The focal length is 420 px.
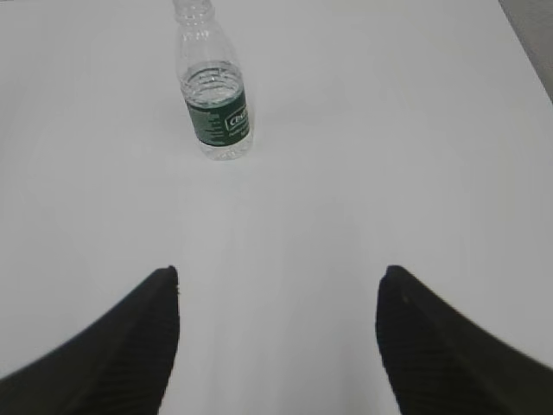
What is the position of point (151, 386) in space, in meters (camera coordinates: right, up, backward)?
(-0.028, -0.042, -0.093)

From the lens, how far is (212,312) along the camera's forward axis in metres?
0.368

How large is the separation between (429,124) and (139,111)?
0.336m

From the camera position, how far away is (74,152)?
1.581 ft

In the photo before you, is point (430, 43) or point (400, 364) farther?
point (430, 43)

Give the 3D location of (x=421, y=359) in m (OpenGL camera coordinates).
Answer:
(0.030, -0.035, -0.089)

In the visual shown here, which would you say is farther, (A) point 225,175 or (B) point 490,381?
(A) point 225,175

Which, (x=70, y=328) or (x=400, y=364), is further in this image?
(x=70, y=328)

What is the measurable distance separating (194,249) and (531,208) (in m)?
0.319

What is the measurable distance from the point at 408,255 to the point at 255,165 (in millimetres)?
180

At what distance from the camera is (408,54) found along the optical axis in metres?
0.536

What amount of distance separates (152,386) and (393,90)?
0.470 meters

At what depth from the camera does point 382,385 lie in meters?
0.326

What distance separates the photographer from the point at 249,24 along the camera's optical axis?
59.5 centimetres

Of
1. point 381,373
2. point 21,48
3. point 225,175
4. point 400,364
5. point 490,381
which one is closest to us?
point 490,381

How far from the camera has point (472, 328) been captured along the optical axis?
0.083m

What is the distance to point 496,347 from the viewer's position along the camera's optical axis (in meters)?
0.078

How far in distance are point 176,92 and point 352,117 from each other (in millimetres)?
216

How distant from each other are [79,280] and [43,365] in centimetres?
35.6

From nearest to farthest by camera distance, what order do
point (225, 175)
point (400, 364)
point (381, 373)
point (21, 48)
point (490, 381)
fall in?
1. point (490, 381)
2. point (400, 364)
3. point (381, 373)
4. point (225, 175)
5. point (21, 48)

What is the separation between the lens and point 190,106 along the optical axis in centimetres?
40.6

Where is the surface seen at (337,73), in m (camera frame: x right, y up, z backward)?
(0.073, 0.147, -0.527)

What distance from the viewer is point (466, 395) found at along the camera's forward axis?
7.3 centimetres
